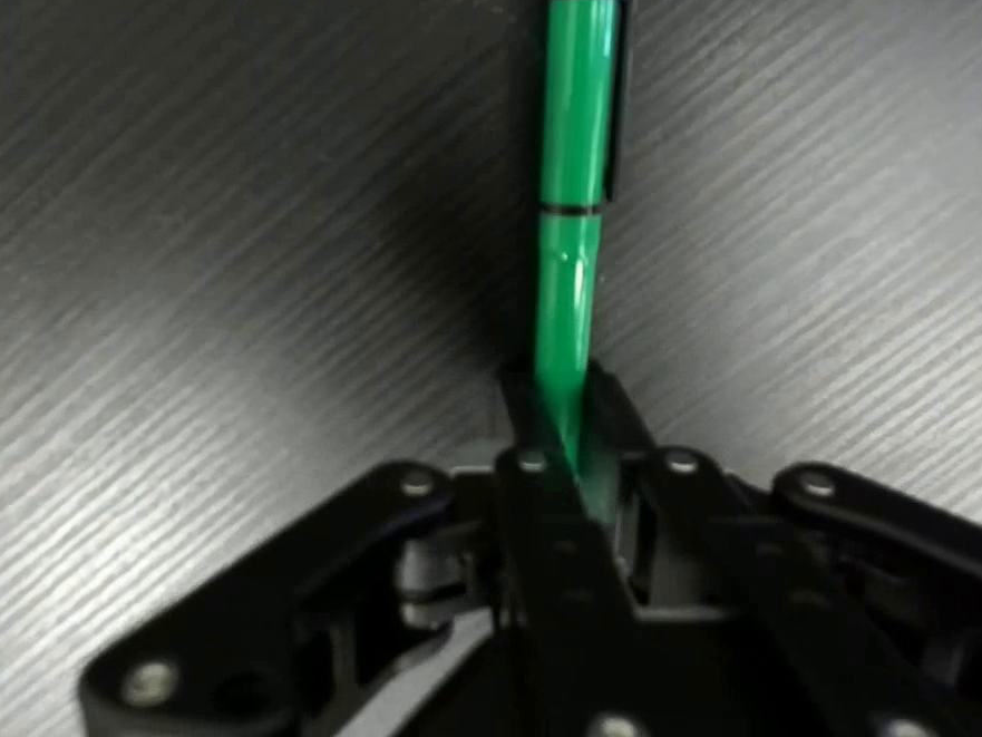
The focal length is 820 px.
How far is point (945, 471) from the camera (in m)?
0.179
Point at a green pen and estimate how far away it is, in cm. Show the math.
Pixel: (586, 55)
Endpoints: (539, 200), (604, 203)
Size in pixels = √((604 - 539)² + (203 - 200)²) = 65 px
Real size ≈ 1.2 cm
Distance from the camera = focal length · real size / size in pixels = 820 · 1.2 / 65 = 15.1 cm
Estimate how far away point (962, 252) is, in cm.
16.4
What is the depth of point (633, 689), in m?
0.074
